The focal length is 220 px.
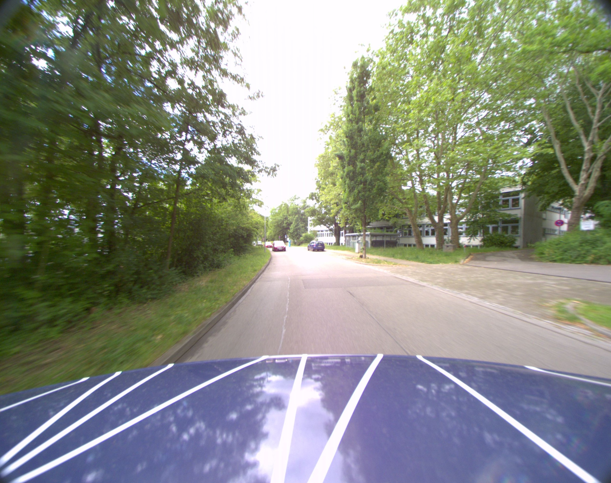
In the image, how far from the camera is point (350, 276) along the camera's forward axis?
9.78m

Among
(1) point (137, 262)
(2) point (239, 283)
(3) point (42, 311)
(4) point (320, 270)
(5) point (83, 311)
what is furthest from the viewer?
(4) point (320, 270)

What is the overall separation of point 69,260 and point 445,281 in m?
10.8

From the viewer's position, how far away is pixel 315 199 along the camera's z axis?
4140 cm

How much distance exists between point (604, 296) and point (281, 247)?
30.3 metres

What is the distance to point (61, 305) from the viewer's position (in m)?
4.32

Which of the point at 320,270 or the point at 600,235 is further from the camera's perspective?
the point at 600,235

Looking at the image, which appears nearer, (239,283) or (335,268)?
(239,283)

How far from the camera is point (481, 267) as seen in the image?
11854mm

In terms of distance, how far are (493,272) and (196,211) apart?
1346 centimetres

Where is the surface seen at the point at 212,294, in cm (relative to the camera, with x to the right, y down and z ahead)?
(-264, 150, 630)

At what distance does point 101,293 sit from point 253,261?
10741mm

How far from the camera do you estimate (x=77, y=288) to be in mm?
4352

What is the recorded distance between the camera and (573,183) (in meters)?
19.8

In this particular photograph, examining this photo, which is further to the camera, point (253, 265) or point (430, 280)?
point (253, 265)

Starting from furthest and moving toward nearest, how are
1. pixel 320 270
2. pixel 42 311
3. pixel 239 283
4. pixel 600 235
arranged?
pixel 600 235, pixel 320 270, pixel 239 283, pixel 42 311

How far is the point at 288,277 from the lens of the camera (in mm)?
10209

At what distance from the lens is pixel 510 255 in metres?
18.3

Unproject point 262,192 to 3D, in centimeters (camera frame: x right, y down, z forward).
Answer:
(-725, -825, 3776)

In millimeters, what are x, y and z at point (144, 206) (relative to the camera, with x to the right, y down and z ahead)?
(-5077, -1090, 7044)

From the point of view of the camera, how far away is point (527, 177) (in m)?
24.8

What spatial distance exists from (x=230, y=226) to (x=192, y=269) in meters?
2.93

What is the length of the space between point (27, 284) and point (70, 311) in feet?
2.63
